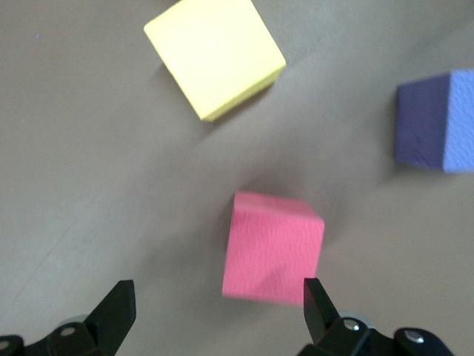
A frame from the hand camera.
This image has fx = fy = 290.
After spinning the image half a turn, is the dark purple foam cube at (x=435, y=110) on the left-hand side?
Yes
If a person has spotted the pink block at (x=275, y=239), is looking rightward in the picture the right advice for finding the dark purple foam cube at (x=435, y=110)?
Yes
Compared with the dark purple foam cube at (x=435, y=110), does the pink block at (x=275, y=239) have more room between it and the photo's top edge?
Yes
